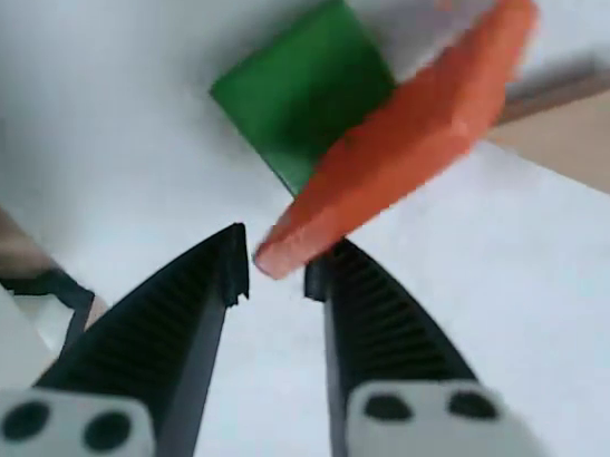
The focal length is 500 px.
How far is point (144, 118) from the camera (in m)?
0.134
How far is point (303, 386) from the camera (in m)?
0.188
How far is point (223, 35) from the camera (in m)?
0.121
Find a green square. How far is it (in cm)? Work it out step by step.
Location: (309, 86)
Edges: (250, 141), (374, 44)
Apparent size = sqrt((374 - 250)^2 + (141 - 44)^2) = 157 px
Actual size ≈ 3.8 cm
Distance = focal length * actual size / apparent size = 500 * 3.8 / 157 = 12.1 cm
